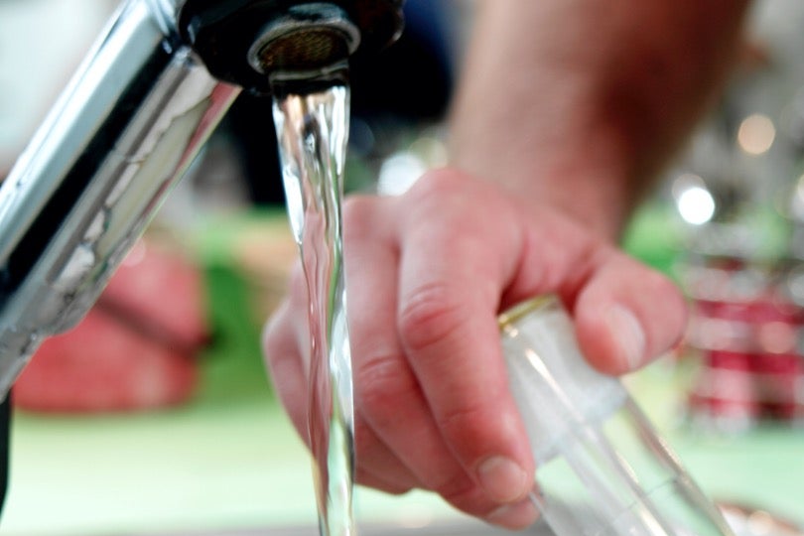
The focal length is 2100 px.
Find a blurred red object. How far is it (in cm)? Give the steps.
Position in the image: (126, 341)
Edges: (24, 408), (201, 280)
Span in the image = √((201 − 24)² + (408 − 280)²) = 218 px
Physical span ≈ 17.0 cm
Depth = focal length × physical span ÷ span in the image = 2100 × 17.0 ÷ 218 = 163.8 cm
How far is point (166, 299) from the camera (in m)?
1.643
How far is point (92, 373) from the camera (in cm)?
162.7
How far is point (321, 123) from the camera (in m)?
0.600
